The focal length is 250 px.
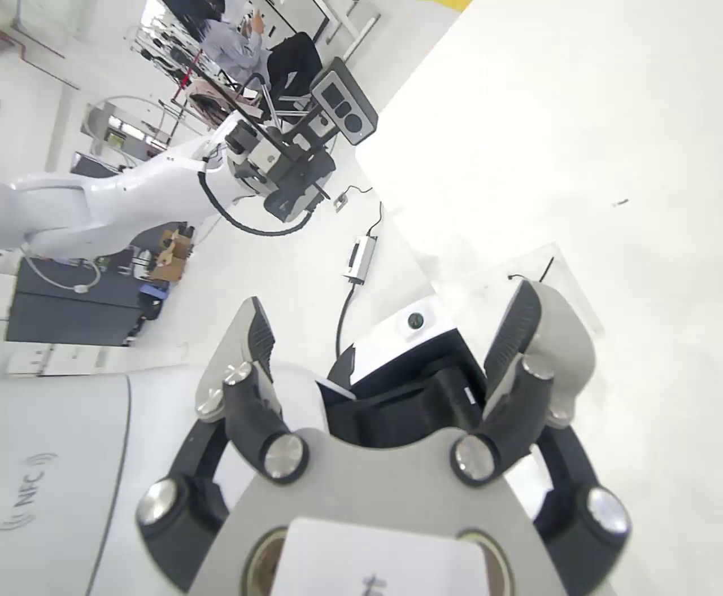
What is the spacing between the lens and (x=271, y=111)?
2.078 metres

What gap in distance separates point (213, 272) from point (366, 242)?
273.3cm

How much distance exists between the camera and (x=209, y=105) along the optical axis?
1.897 m

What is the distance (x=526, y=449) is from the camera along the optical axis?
0.192ft

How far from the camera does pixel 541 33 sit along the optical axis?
35.4 cm

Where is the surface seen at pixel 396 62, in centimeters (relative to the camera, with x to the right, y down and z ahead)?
(9.6, -155.4, 180.7)

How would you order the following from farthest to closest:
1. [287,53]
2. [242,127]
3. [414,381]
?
[287,53] → [414,381] → [242,127]

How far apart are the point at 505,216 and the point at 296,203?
0.832 ft

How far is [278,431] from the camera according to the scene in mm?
63

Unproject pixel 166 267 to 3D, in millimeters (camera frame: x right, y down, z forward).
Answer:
(-3271, -169, 3787)

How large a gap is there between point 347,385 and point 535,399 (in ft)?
2.687

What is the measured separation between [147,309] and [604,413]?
5.204 metres

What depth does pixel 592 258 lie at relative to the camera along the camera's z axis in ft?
0.818

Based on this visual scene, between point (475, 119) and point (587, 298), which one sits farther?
point (475, 119)

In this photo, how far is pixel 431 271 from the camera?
14.27 inches

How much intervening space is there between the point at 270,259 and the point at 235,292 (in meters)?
0.668

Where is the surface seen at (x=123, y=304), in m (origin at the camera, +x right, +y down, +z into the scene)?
(-3.715, 0.365, 3.605)

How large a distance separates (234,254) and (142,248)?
1895 millimetres

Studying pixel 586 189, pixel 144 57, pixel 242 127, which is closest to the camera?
pixel 242 127

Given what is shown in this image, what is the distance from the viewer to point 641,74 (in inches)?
10.42

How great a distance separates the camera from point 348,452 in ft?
0.191

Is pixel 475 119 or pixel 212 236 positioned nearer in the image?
pixel 475 119

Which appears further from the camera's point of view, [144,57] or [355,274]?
[144,57]
